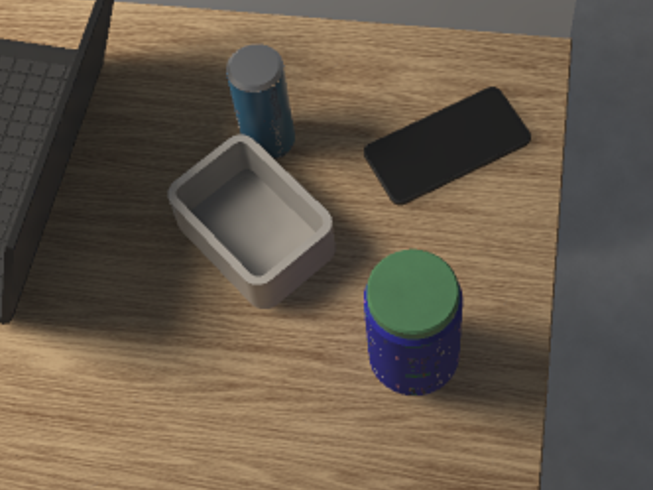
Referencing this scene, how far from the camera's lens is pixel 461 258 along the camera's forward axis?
48.30 inches

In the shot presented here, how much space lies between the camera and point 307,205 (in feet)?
3.951

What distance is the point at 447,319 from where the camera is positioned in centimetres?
104.7

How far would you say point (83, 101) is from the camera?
4.147ft

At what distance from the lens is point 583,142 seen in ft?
7.479

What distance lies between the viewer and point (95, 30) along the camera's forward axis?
1153 millimetres

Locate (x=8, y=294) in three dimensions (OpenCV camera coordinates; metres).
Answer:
(-0.282, 0.043, 1.145)

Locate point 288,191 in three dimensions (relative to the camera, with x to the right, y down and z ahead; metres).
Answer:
(-0.036, -0.051, 1.227)

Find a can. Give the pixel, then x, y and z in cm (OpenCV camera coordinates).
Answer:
[262, 97], at (-5.8, -13.5, 117.9)

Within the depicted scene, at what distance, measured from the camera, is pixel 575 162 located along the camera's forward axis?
226.3 centimetres

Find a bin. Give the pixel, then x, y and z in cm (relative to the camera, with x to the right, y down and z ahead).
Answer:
[252, 221], at (-7.2, -2.3, 125.5)

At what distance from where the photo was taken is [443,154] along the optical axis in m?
1.268
